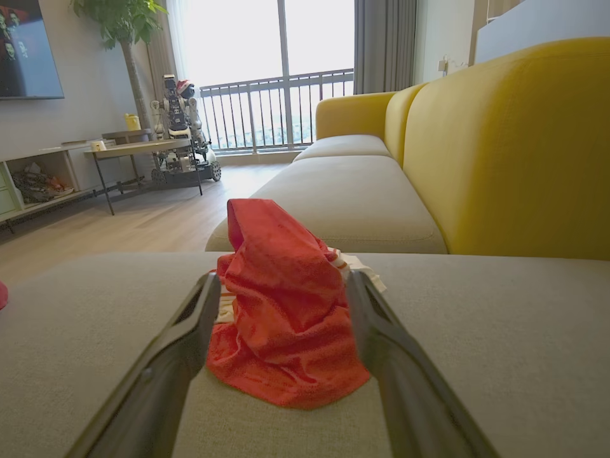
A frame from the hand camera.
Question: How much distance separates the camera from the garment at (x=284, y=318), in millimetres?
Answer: 267mm, roughly.

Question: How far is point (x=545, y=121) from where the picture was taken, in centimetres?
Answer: Estimated at 48.6cm.

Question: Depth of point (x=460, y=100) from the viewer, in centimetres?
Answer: That's 69.0cm.

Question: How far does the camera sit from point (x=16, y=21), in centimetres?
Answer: 197.2cm or so.

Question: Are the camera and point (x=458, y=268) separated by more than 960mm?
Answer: No.

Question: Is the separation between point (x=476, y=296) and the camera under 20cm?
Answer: No.

